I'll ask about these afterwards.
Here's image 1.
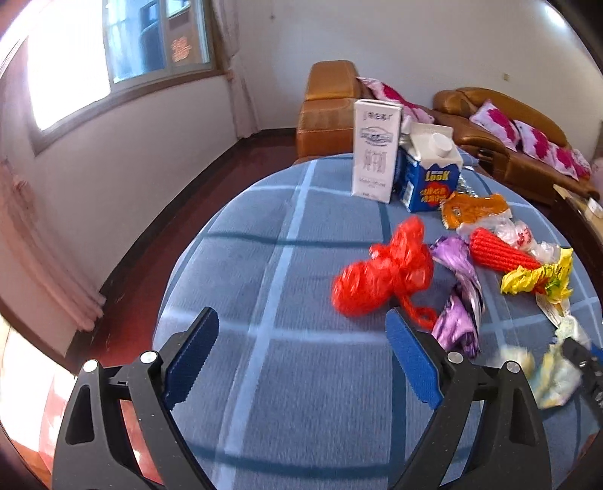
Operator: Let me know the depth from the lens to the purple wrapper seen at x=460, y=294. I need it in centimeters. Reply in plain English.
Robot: Approximately 15.8 centimeters.
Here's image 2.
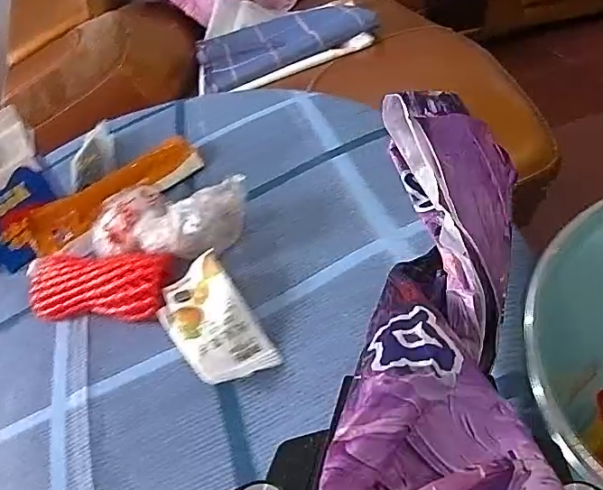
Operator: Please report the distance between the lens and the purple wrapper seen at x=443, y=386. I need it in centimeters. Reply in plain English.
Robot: The depth is 8.5 centimeters.
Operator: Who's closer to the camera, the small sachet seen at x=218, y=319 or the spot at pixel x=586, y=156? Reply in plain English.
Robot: The small sachet seen at x=218, y=319 is closest.
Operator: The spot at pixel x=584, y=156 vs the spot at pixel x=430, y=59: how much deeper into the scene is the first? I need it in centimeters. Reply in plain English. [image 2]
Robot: The gap is 28.9 centimeters.
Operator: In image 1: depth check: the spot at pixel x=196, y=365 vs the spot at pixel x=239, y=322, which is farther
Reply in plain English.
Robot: The spot at pixel x=239, y=322 is further.
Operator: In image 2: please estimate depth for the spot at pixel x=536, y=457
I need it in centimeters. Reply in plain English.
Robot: The spot at pixel x=536, y=457 sits about 7.2 centimeters away.
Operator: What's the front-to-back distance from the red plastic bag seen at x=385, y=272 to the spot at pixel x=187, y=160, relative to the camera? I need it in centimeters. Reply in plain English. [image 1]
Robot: The spot at pixel x=187, y=160 is farther by 133.0 centimeters.
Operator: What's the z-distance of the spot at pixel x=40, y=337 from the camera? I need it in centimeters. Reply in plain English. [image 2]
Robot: Around 34.2 centimeters.
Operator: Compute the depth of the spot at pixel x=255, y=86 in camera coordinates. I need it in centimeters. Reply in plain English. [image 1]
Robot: I'd estimate 201.1 centimeters.
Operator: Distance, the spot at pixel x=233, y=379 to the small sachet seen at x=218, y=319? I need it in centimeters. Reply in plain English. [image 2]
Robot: Roughly 3.1 centimeters.
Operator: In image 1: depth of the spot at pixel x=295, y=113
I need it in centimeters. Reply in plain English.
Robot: The spot at pixel x=295, y=113 sits about 219.8 centimeters away.
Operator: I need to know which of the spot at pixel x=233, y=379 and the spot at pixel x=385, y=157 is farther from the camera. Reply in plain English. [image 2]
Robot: I think the spot at pixel x=385, y=157.
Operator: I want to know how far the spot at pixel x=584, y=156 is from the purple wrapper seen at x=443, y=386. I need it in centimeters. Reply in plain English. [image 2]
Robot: I'd say 138.3 centimeters.
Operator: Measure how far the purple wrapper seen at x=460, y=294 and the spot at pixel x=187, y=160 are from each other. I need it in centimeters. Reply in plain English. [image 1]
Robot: About 179.7 centimeters.
